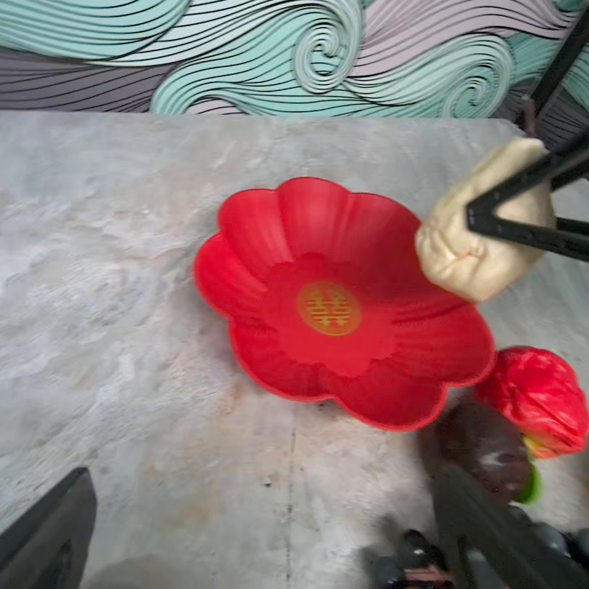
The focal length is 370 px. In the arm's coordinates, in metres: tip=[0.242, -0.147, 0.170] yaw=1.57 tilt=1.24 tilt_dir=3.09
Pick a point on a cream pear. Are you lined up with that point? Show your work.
Cream pear: at (469, 257)
Going straight down, the gripper lands at: (215, 579)
Gap right in the picture ≈ 0.125 m
Gap up in the picture ≈ 0.122 m
Picture right, in the arm's axes = (cos(yaw), sin(yaw)) = (cos(1.57), sin(1.57)) = (0.001, 1.000)
Picture up, in the arm's axes = (-sin(yaw), cos(yaw)) = (-1.000, 0.001)
Move = gap right × picture right + gap up × picture up = 0.125 × (0.001, 1.000) + 0.122 × (-1.000, 0.001) = (-0.122, 0.125) m
Target = tip + move = (0.242, -0.147) + (-0.122, 0.125) = (0.120, -0.022) m
Distance to move = √((-0.122)² + 0.125²) = 0.175 m
Lined up (within 0.02 m)? 0.175 ≥ 0.02, so no
